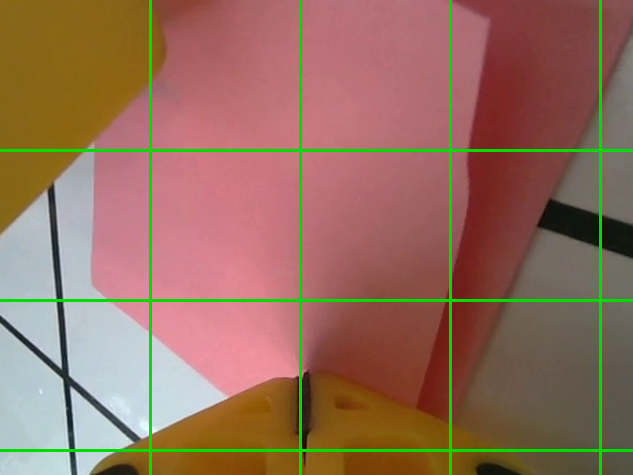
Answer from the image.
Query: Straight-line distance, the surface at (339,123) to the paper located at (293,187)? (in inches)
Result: Roughly 0.6 inches
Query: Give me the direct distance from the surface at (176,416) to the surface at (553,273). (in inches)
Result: Roughly 4.0 inches
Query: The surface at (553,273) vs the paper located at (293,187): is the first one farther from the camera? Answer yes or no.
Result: No
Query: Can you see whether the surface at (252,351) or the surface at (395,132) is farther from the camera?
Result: The surface at (252,351)
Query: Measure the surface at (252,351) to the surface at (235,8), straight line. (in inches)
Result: Roughly 2.6 inches
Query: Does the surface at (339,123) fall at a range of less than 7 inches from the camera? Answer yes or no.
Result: Yes
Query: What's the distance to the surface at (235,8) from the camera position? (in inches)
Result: Roughly 3.4 inches
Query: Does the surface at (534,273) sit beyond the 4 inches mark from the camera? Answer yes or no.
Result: No
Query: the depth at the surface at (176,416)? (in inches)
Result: Roughly 5.4 inches
